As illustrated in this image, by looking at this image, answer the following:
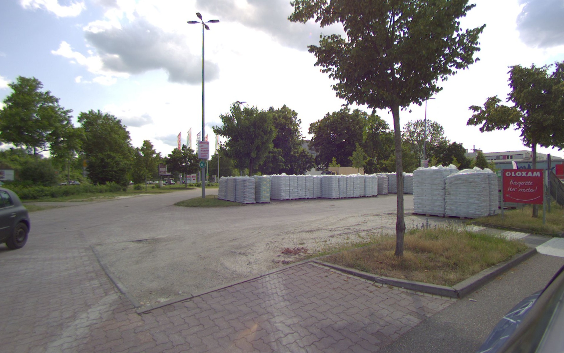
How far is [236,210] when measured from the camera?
14.4 m

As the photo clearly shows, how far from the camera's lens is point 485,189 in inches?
395

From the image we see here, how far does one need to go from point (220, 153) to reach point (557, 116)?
18.4 meters

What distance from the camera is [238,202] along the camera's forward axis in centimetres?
1710

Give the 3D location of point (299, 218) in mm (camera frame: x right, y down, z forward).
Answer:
(831, 1708, 11446)

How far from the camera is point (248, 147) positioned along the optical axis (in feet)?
70.5

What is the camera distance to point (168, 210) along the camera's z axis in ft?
49.2

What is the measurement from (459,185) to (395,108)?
760 cm

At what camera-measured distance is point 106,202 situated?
68.3 feet

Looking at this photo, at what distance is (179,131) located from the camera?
65.3 meters

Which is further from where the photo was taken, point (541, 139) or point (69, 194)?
point (69, 194)

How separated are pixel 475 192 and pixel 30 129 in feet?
147

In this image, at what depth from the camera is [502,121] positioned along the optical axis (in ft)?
31.3

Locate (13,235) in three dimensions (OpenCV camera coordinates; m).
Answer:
(-5.70, 1.29, 6.28)

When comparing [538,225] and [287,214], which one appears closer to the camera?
[538,225]

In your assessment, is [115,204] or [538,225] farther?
[115,204]

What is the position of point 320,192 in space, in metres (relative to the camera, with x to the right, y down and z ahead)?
(3.41, 1.53, 23.42)

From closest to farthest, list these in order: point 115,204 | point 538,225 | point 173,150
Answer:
point 538,225, point 115,204, point 173,150

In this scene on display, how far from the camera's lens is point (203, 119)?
21.0m

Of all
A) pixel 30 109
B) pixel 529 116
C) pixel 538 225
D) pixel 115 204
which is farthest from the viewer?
pixel 30 109

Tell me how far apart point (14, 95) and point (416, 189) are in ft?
152

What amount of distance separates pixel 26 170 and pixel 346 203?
28973mm

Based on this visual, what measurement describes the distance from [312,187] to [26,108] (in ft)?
126
